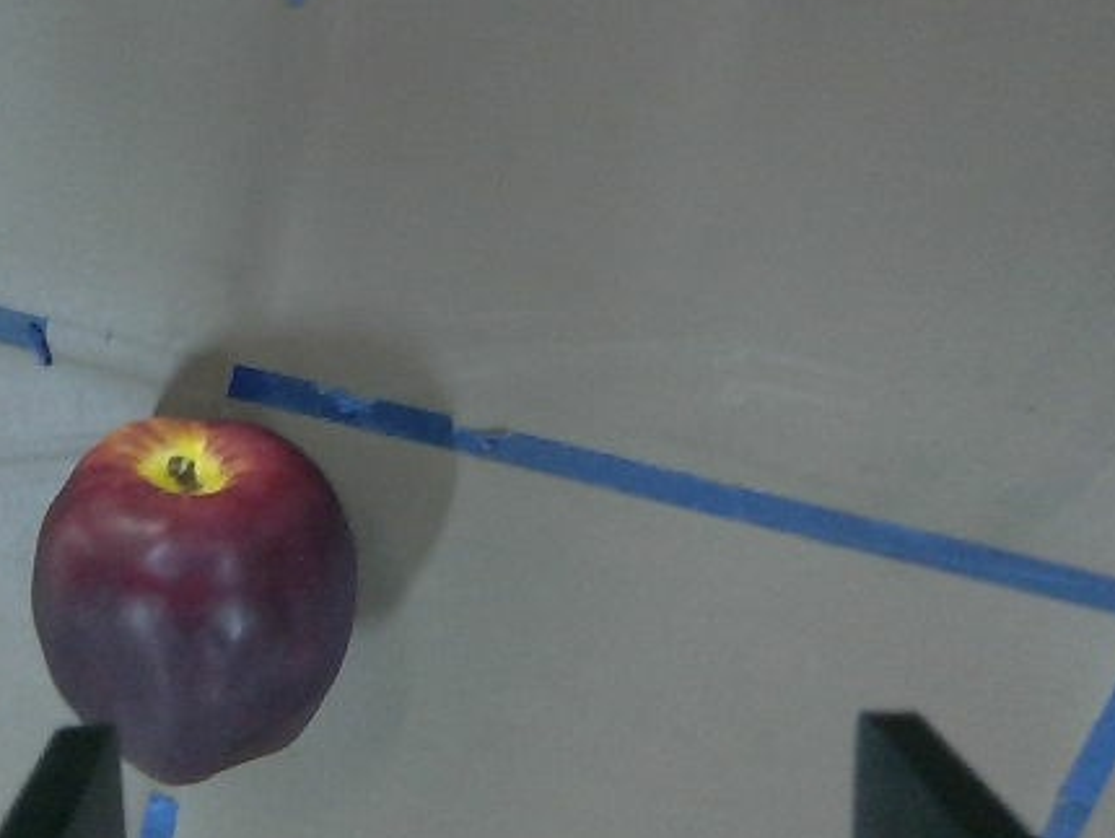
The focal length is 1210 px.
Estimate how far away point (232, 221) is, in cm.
30.6
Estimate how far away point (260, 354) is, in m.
0.316
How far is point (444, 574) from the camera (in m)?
0.328
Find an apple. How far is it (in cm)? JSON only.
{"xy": [193, 595], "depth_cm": 26.6}
